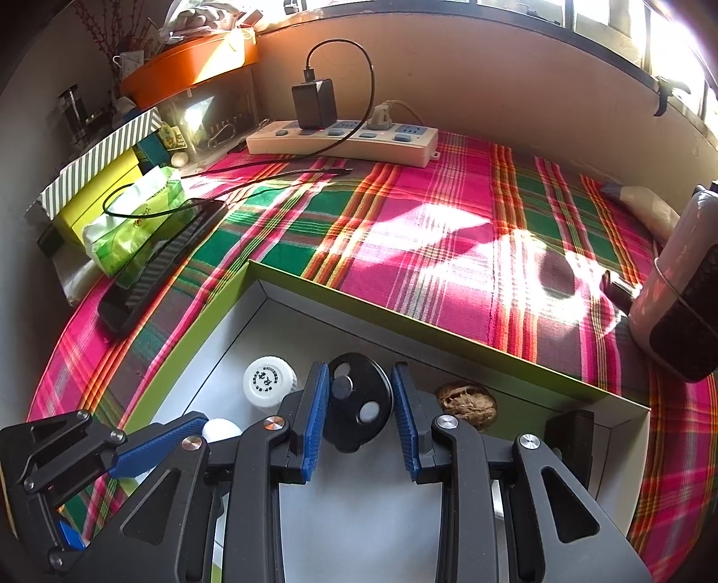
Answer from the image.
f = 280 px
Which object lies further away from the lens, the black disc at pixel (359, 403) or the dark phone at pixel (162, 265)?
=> dark phone
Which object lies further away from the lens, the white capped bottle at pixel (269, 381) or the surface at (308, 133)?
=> surface at (308, 133)
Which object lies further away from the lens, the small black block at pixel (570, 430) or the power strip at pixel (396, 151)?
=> power strip
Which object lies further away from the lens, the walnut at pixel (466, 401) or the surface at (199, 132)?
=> surface at (199, 132)
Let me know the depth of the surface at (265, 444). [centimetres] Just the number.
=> 6.8
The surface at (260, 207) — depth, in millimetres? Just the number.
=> 241
